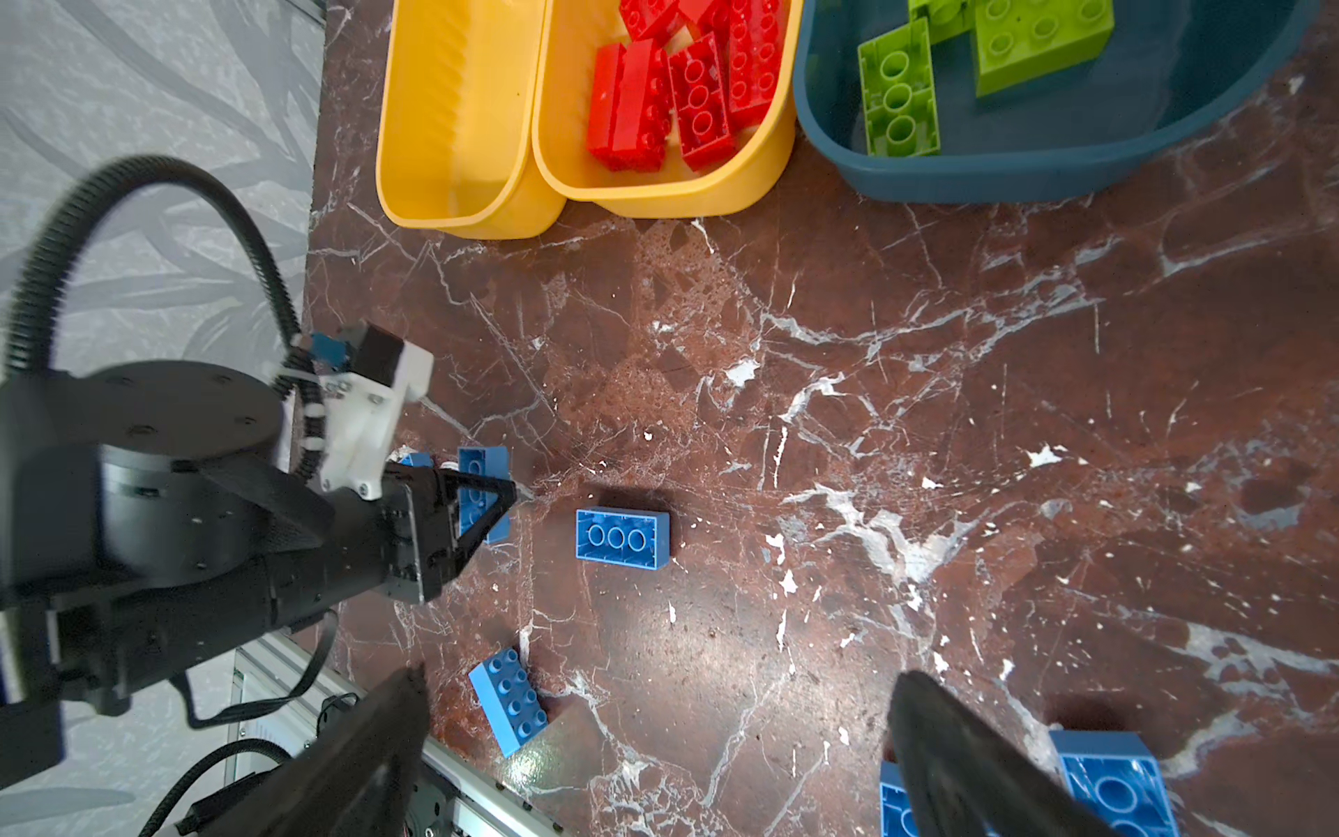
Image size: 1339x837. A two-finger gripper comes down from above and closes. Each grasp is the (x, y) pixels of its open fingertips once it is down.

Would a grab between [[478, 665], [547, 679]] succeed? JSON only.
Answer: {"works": true}

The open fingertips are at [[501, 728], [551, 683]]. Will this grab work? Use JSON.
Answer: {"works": true}

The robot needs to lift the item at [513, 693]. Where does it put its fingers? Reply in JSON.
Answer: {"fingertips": [[483, 654], [549, 748]]}

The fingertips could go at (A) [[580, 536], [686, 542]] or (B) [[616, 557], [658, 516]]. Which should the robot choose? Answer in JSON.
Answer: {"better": "A", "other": "too_narrow"}

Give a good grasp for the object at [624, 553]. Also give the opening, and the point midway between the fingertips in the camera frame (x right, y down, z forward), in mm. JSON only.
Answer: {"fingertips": [[629, 499], [629, 574]], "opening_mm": 49, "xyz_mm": [-16, 75, 331]}

